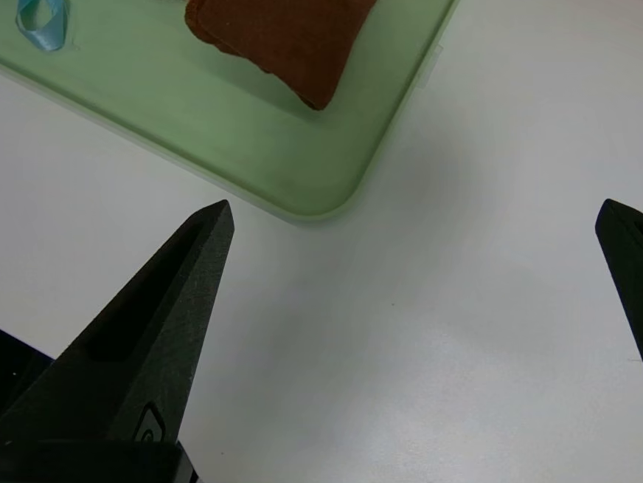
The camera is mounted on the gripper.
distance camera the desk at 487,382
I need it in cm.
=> Roughly 27.6 cm from the viewpoint.
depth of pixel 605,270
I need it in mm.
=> Estimated at 273 mm.
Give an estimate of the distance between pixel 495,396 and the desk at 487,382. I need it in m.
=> Best guess: 0.010 m.
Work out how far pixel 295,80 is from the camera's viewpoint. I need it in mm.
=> 263 mm or so.
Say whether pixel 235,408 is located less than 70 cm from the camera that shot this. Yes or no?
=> Yes
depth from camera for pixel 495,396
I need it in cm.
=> It's 27.5 cm away.
